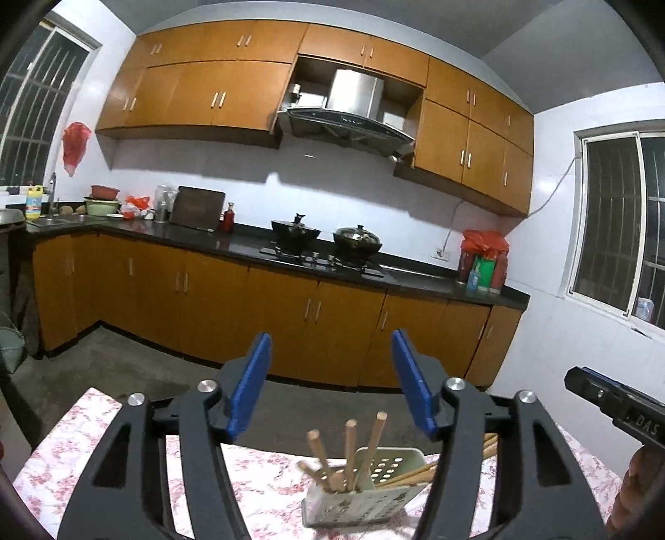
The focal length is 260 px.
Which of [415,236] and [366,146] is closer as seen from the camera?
[366,146]

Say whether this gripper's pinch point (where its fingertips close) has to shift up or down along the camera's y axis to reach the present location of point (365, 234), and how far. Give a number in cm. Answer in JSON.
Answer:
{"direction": "up", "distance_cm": 24.3}

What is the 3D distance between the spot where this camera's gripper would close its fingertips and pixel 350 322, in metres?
1.302

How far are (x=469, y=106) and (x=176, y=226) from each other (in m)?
2.304

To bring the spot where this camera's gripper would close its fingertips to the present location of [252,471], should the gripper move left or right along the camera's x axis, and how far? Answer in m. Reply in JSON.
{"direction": "left", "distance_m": 0.123}

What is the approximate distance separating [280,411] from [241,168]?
1640 mm

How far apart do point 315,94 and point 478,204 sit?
1.592 meters

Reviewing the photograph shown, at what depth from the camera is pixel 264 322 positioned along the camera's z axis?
1.358 m

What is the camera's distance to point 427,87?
135.2cm

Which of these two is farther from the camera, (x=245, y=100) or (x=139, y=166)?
(x=139, y=166)

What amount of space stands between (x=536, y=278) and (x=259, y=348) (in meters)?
2.056

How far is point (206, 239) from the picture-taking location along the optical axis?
55.84 inches

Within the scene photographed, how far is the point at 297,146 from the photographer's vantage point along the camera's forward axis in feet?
5.642

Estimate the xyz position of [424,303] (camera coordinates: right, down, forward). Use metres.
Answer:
(0.541, 0.198, 1.419)

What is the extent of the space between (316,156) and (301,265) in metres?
0.910

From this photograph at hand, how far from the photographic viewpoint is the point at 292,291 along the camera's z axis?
1.335 metres

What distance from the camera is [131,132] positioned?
1.336 meters

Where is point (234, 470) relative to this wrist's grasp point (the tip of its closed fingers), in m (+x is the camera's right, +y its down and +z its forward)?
(-0.149, 0.274, 0.154)

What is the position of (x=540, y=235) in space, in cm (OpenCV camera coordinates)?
(158.4, -26.3, 146.1)

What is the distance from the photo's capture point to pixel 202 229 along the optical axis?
168.9 centimetres

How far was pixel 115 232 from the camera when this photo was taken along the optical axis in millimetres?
1169

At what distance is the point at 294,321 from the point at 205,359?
63.7 cm

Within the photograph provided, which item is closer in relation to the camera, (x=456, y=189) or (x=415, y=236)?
(x=456, y=189)

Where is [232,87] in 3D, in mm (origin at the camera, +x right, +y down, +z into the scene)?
(-635, -1168, 1250)

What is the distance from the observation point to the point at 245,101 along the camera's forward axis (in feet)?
4.212
